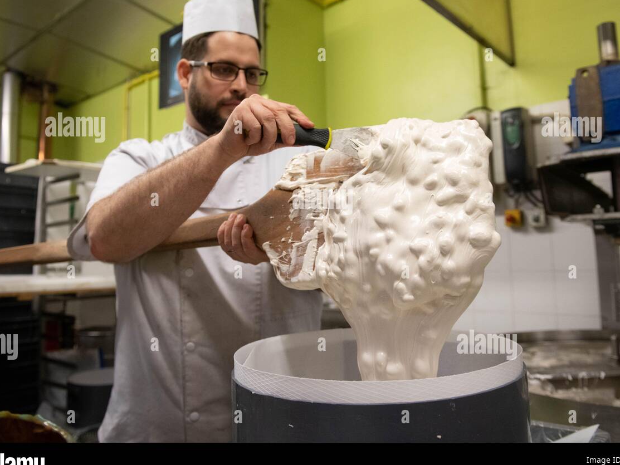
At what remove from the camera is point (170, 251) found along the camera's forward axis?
3.52 feet

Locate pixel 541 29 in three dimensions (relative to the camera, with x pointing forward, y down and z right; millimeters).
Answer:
(1856, -912, 1041)

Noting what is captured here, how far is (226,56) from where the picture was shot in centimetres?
107

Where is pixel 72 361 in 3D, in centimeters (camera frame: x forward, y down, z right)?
(280, 83, -153)

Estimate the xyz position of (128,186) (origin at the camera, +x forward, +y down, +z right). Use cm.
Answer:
(88, -10, -37)

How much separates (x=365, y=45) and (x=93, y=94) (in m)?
1.05

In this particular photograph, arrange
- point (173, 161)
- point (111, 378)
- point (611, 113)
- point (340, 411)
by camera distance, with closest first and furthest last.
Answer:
point (340, 411) → point (173, 161) → point (611, 113) → point (111, 378)

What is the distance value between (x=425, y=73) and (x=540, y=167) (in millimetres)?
563

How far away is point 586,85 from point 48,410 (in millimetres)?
3363

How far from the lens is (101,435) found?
1.15 metres

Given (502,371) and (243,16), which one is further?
(243,16)

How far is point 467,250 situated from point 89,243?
81 centimetres

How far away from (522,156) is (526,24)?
23.6 inches

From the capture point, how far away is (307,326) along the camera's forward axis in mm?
1135

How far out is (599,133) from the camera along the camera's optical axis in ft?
4.36

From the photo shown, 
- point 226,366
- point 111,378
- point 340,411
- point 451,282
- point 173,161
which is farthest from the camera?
point 111,378

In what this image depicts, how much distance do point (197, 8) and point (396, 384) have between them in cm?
108

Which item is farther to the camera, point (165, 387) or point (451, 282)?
point (165, 387)

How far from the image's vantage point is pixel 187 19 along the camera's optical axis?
1.15 m

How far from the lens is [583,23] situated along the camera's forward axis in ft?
5.88

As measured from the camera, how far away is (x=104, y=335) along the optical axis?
2.79 metres

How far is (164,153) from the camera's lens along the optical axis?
120 cm

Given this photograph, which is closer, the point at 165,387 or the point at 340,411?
the point at 340,411
